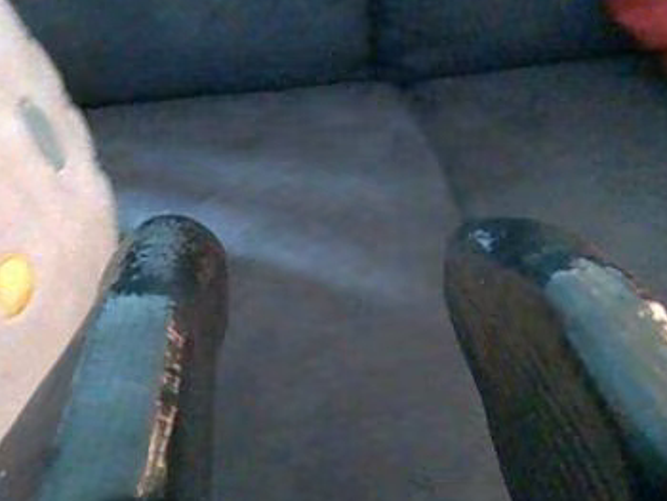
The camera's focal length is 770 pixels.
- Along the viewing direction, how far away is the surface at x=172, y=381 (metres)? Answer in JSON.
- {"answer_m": 0.063}
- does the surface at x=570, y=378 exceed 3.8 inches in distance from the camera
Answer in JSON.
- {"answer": false}
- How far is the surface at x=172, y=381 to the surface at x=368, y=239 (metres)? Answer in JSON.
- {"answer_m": 0.473}
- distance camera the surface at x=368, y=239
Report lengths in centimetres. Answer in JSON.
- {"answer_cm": 53.4}
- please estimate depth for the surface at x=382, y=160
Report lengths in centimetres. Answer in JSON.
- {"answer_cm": 61.3}
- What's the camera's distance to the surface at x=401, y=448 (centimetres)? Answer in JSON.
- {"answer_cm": 42.7}
